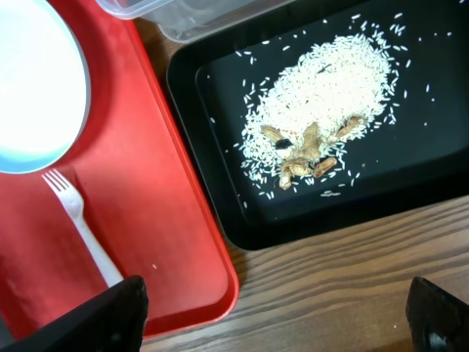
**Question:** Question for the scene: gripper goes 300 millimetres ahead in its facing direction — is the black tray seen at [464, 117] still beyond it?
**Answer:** no

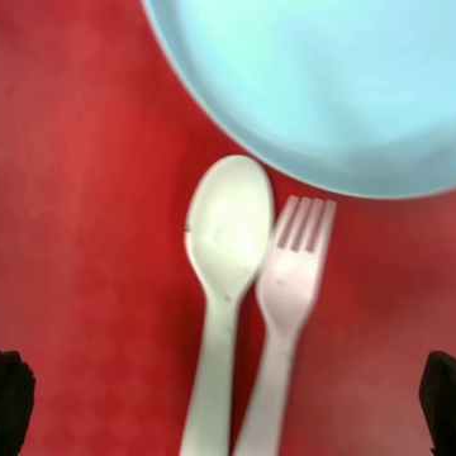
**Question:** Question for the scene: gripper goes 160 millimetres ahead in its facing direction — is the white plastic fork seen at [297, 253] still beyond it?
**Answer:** no

